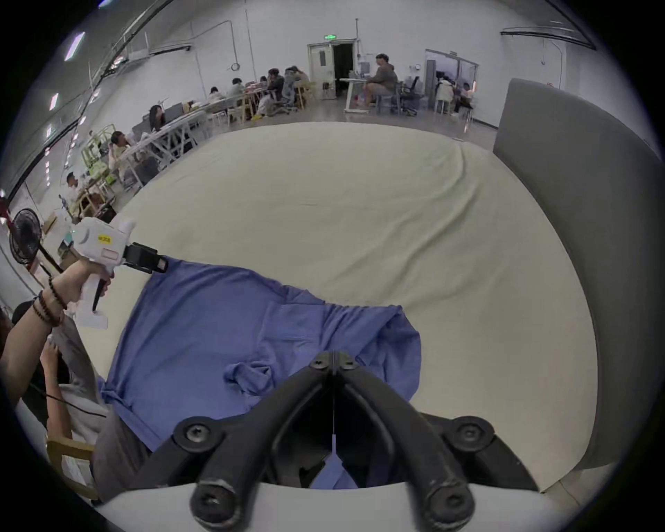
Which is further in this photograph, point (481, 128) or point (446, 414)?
point (481, 128)

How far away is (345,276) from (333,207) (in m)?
0.187

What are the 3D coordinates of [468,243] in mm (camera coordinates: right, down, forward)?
(285, -47, 346)

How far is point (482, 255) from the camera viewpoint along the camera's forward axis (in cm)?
32.7

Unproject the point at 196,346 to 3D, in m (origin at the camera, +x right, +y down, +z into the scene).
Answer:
(-0.213, 0.127, 0.245)

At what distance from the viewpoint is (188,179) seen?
2.078 ft

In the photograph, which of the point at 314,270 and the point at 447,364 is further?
the point at 314,270

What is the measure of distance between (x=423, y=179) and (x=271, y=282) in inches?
19.51

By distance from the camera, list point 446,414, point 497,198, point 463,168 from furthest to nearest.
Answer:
point 463,168 > point 497,198 > point 446,414

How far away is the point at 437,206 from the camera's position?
419mm

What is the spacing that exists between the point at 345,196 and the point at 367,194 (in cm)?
5.5

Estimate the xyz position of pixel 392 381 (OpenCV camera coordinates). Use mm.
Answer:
(59, 114, 168)

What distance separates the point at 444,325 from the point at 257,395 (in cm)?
27.2

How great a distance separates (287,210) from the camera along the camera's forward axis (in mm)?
431

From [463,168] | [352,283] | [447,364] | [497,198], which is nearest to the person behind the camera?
[447,364]

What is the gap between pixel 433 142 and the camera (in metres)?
0.729

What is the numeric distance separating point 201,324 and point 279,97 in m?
4.788

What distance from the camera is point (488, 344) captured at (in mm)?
227

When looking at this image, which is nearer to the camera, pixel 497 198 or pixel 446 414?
pixel 446 414

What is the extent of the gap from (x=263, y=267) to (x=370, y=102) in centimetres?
446.1

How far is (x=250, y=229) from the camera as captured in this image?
0.400m

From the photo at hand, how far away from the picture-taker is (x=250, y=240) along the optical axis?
381 millimetres

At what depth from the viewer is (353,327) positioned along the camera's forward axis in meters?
0.232
